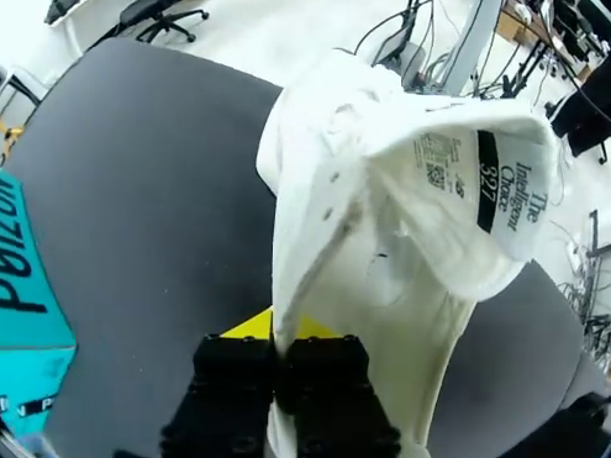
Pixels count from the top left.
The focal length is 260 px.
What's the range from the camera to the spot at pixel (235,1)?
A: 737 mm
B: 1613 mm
B
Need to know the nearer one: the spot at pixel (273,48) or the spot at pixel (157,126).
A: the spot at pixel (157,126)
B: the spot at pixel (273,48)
A
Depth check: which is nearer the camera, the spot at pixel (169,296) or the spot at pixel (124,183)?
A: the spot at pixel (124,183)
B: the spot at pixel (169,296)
B
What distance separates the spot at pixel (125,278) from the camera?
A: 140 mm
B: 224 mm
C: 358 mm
B
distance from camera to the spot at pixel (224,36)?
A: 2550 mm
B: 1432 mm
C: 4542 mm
B
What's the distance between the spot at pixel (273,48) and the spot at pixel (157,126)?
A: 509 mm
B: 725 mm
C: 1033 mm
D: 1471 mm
D
